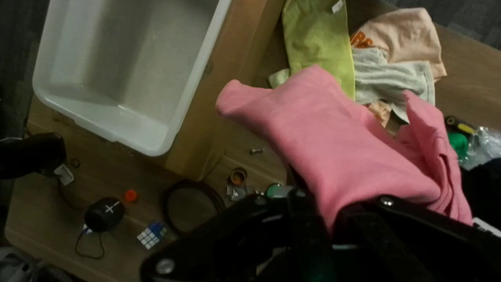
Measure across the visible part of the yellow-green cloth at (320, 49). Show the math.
True size: about 15.6 cm
Edges: (287, 53), (350, 46)
Size in pixels = sqrt((350 - 287)^2 + (53 - 46)^2) = 63 px
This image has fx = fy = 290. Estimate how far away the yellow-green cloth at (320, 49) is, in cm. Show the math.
Distance = focal length * true size / size in pixels = 290 * 15.6 / 63 = 71.8 cm
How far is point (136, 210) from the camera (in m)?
0.938
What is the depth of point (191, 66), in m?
0.548
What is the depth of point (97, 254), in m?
1.002
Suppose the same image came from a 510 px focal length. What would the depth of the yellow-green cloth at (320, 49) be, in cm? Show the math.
Distance = focal length * true size / size in pixels = 510 * 15.6 / 63 = 126.3 cm
